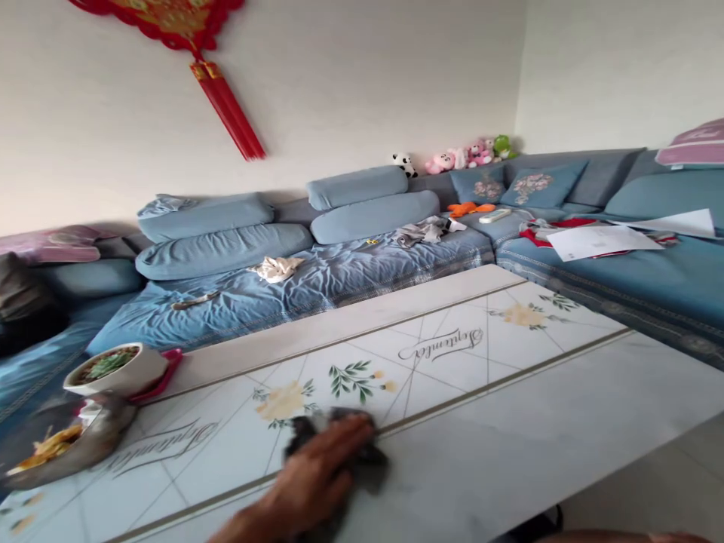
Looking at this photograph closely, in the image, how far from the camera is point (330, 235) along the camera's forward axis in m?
1.51

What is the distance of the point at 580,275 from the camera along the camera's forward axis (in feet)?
2.62

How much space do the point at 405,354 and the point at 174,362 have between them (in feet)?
2.07

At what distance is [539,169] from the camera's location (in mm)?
1375

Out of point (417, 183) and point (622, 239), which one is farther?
point (417, 183)

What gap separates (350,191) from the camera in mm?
1433

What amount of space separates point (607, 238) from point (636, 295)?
304 millimetres

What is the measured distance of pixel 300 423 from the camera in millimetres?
446

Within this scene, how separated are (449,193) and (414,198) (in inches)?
12.15

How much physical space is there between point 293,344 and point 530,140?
223.1cm

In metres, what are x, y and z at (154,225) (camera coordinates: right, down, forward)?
(-1.121, -0.336, 1.440)

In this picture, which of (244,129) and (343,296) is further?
(244,129)

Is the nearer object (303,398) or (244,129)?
(303,398)

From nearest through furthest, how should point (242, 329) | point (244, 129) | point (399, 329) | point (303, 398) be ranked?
point (303, 398) < point (399, 329) < point (242, 329) < point (244, 129)

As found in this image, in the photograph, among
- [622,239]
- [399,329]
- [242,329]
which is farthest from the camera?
[242,329]

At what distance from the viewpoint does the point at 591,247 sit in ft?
2.57

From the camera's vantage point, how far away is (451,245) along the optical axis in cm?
112.5

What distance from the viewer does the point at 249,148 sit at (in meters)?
1.40

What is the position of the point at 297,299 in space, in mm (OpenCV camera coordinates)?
(-273, 163, 1069)

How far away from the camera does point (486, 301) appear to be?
2.066 feet

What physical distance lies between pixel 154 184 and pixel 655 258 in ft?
7.82

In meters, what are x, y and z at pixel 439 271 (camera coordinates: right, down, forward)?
(0.389, 0.002, 1.127)

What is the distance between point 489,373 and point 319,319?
47.7 cm
